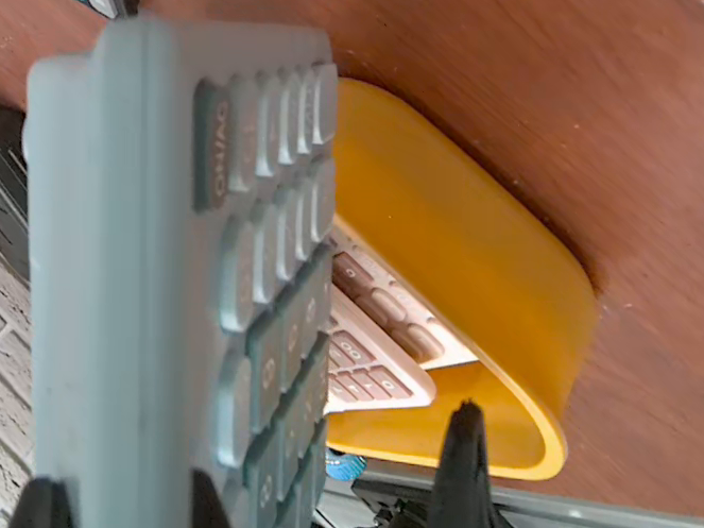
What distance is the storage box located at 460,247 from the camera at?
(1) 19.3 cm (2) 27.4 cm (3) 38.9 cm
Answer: 2
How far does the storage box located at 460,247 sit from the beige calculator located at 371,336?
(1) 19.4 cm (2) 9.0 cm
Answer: 2
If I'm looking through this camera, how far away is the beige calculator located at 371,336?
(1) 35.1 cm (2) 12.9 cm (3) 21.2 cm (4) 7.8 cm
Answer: 1
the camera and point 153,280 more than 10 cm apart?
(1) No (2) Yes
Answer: 1
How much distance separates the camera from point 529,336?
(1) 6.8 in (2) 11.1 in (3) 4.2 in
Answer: 2
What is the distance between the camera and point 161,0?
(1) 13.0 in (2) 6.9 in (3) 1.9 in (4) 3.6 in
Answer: 1
